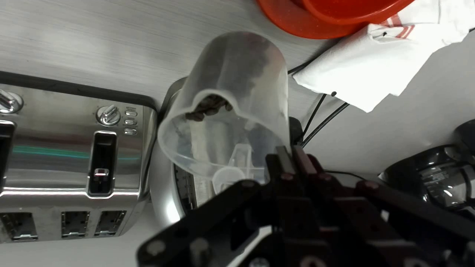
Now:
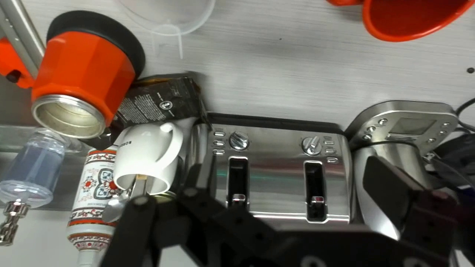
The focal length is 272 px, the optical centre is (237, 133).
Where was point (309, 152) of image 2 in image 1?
[103, 121]
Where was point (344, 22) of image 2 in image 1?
out of view
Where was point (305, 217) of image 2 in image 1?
[84, 192]
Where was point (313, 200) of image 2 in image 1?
[95, 173]
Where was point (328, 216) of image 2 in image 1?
[114, 190]
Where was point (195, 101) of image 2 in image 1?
out of view
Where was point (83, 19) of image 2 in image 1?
out of view
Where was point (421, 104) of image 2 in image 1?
hidden
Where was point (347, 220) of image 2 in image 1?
[137, 194]
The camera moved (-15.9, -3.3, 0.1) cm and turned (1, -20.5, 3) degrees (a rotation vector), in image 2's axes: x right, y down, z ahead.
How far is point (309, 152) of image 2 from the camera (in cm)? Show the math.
Match in image 1: (103, 121)
Lens distortion: small
With the camera's turn undone = (103, 121) rotated by (-1, 20.5, -3) degrees = (209, 131)
Parallax in x = 209 - 309 = -100 px
Pixels from centre = 209 - 237 = -28 px
Depth = (focal length * move right - pixels from centre * move ahead) / parallax = (272 * (-15.9) - (-28) * 0.1) / (-100) = (-4324.8 - (-2.8)) / (-100) = -4322 / (-100) = 43.2 cm
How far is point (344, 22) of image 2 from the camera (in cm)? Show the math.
Match in image 1: out of view, so can't triangulate
Estimated depth: about 32.1 cm
